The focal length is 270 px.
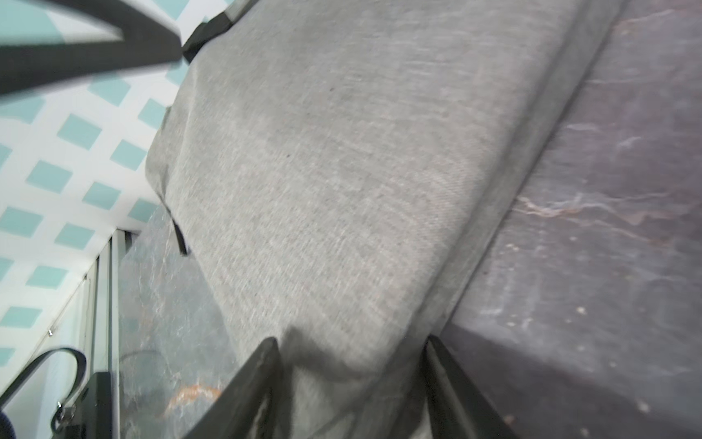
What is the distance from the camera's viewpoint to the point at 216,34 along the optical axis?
0.26m

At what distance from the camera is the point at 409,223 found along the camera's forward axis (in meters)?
0.09

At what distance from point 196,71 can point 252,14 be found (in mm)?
68

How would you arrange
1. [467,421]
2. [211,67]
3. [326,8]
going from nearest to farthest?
[467,421], [326,8], [211,67]

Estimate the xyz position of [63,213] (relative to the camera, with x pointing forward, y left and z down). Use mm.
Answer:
(358, 371, -8)

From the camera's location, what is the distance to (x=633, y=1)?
0.332 feet

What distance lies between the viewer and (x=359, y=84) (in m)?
0.12

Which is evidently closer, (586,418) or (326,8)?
(586,418)

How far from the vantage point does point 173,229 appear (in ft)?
0.92

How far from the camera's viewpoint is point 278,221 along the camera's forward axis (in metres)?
0.12

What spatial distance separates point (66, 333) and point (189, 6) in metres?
0.42

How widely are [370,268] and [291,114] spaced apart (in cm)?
8.7

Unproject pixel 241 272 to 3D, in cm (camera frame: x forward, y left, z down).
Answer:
(12.5, 4.9, 2.2)

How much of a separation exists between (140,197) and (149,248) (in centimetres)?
14.4

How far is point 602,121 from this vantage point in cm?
9.4

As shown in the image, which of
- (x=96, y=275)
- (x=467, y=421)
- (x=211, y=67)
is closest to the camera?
(x=467, y=421)

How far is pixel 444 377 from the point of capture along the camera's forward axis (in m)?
0.08

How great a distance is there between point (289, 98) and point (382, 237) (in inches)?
3.66

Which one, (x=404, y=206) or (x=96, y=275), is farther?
(x=96, y=275)

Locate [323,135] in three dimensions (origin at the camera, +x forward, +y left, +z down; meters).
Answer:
(0.117, 0.012, -0.034)

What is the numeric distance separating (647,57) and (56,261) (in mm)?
583

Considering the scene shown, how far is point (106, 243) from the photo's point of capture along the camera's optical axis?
0.40m
